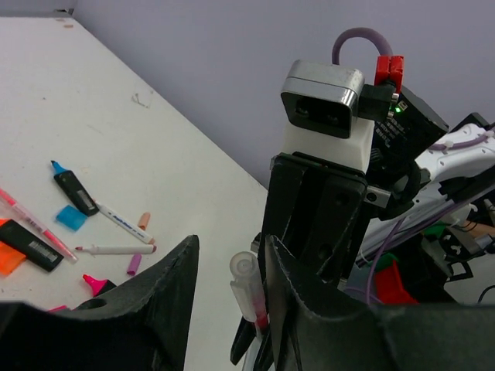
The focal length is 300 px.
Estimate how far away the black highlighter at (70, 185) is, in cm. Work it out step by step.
Real span ≈ 10.0 cm
Edge pixels: (52, 160), (92, 215)
Apparent span = √((92 - 52)² + (215 - 160)²) = 68 px
Depth = focal length · real span / apparent span = 300 · 10.0 / 68 = 44.1 cm
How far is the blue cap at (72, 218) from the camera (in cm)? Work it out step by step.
Real span ≈ 3.2 cm
Edge pixels: (60, 211), (82, 224)
Apparent span = √((82 - 60)² + (224 - 211)²) = 26 px
Depth = focal length · real span / apparent span = 300 · 3.2 / 26 = 36.9 cm
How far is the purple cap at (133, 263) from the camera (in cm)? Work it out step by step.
Real span ≈ 3.3 cm
Edge pixels: (130, 274), (138, 253)
Apparent span = √((138 - 130)² + (274 - 253)²) = 22 px
Depth = focal length · real span / apparent span = 300 · 3.3 / 22 = 45.0 cm
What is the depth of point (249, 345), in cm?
17.1
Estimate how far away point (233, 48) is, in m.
0.726
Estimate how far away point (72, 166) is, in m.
0.461
